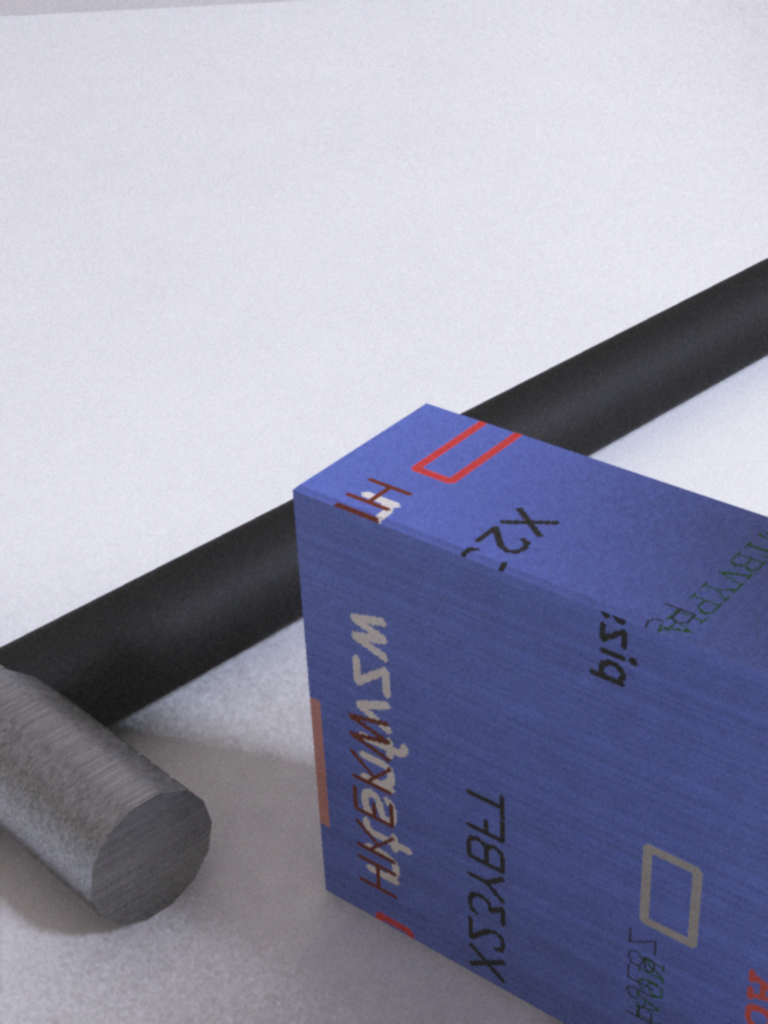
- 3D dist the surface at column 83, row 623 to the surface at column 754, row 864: 0.158m
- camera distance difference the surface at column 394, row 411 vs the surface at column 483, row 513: 0.214m
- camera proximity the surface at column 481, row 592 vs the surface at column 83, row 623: the surface at column 481, row 592
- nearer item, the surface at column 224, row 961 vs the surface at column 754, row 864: the surface at column 754, row 864
